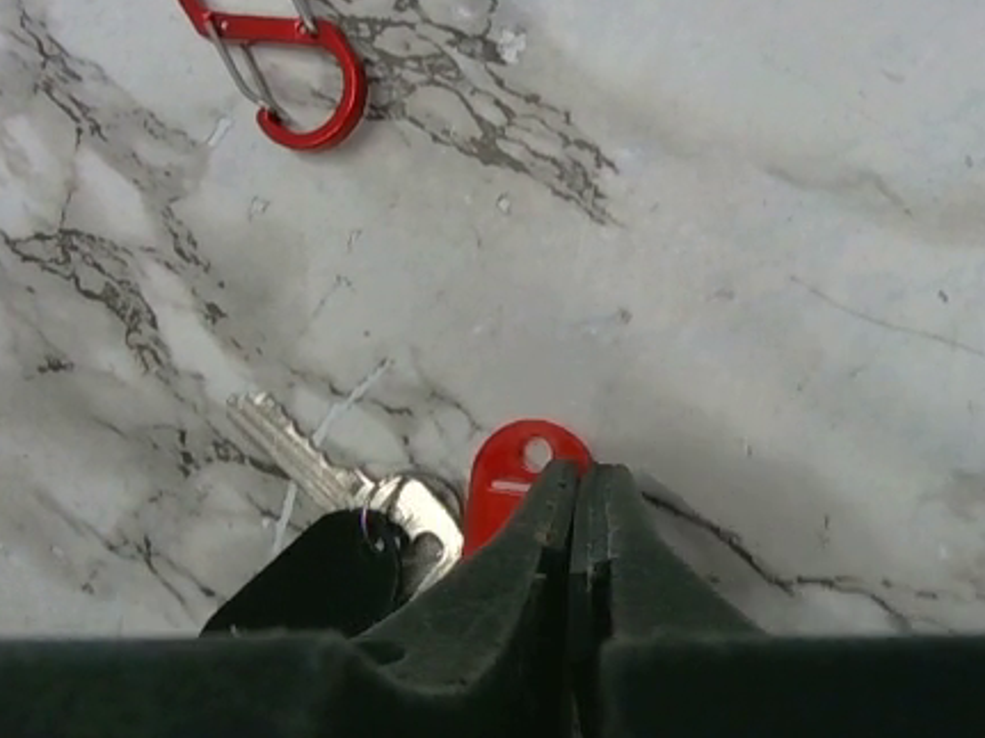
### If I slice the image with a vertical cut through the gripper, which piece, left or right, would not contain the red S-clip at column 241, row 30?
right

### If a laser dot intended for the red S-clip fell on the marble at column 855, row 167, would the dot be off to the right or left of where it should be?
right

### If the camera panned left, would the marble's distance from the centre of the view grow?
yes

